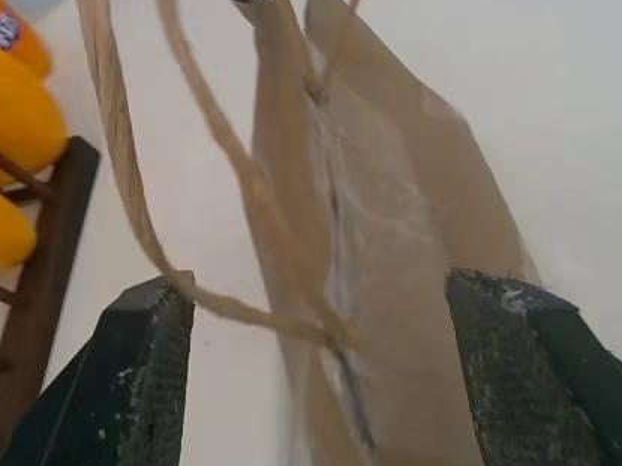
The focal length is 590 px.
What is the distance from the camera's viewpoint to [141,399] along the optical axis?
0.066 meters

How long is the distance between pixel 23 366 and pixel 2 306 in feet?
0.188

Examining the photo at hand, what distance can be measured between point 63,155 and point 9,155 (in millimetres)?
46

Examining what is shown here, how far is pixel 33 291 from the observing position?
33.2 centimetres

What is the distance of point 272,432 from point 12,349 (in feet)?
0.540

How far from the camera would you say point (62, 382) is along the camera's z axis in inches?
2.66

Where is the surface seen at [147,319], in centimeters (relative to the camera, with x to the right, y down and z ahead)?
(-2.1, 1.1, 7.5)

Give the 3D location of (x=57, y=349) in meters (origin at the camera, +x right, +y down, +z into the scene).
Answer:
(-0.144, 0.067, 0.328)

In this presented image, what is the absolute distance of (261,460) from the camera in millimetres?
249

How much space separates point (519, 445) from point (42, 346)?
0.994ft

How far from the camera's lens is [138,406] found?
0.065 meters

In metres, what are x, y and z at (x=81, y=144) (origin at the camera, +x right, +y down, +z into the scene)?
(-0.148, -0.057, 0.375)

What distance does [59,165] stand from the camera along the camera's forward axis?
0.373 m

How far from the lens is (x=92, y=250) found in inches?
13.90

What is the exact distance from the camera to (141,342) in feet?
0.234

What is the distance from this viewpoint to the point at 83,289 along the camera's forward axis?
342 mm
